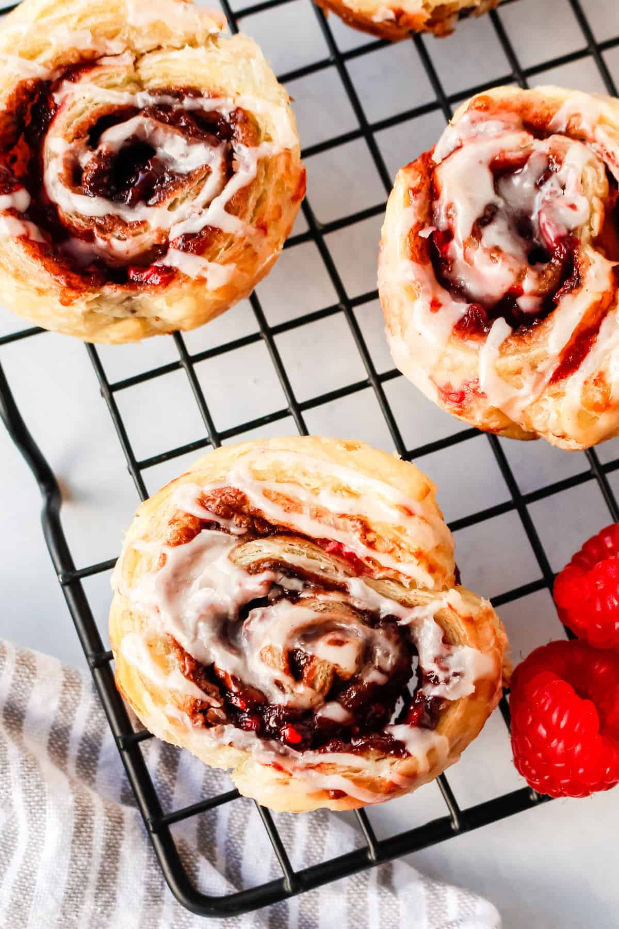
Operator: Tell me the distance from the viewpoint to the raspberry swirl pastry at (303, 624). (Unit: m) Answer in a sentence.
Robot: The raspberry swirl pastry at (303, 624) has a depth from the camera of 0.284 meters.
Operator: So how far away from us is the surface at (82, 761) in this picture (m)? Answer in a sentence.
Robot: In this image, the depth of the surface at (82, 761) is roughly 0.344 meters.
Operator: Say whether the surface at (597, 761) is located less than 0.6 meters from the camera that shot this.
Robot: yes
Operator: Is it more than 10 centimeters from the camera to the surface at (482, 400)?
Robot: yes
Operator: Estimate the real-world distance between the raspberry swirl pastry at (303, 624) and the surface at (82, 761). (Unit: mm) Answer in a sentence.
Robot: The Euclidean distance from the raspberry swirl pastry at (303, 624) to the surface at (82, 761) measures 89 millimeters.
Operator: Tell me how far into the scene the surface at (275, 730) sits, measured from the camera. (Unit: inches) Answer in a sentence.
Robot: The distance between the lens and the surface at (275, 730) is 11.3 inches.
